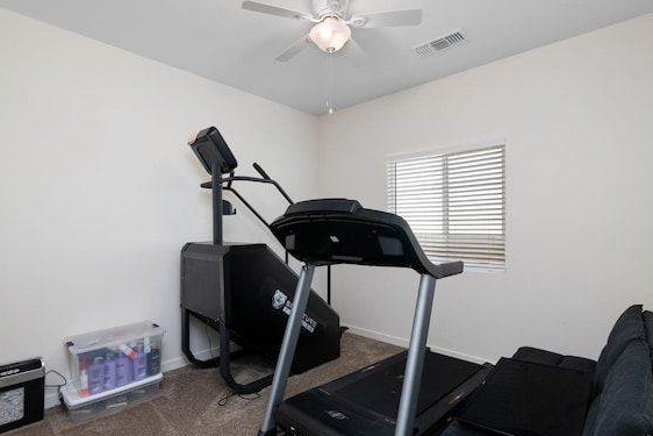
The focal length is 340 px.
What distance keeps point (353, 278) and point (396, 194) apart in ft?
3.43

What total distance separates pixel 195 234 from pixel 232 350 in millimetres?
1163

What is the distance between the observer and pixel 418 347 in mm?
1436

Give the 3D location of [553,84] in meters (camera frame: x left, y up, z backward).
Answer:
(-1.67, 0.98, -2.59)

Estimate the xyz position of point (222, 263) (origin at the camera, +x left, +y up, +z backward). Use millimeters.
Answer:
(729, -317, -2384)

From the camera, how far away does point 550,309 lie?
259 cm

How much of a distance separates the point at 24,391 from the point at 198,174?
1867 millimetres

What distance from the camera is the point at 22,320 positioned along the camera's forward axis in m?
2.11

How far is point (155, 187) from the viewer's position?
9.00ft

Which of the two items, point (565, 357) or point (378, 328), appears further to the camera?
point (378, 328)

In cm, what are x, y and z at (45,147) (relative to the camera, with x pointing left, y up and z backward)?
(185, 47, -222)

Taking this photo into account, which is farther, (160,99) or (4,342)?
(160,99)

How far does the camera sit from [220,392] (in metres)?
2.45

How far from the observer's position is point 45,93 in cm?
223

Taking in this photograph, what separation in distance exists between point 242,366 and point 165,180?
1704mm

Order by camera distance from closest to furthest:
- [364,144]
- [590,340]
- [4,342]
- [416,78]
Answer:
1. [4,342]
2. [590,340]
3. [416,78]
4. [364,144]

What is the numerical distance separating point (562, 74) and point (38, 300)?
3.91m

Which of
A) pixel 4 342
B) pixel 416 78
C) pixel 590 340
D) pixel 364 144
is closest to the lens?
pixel 4 342

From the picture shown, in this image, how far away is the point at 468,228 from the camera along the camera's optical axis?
3074mm

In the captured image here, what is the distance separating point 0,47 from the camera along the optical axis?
2075 mm

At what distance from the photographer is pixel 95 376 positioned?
2.14 metres

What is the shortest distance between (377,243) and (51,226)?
2175 millimetres

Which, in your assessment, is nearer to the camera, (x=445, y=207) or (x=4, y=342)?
(x=4, y=342)
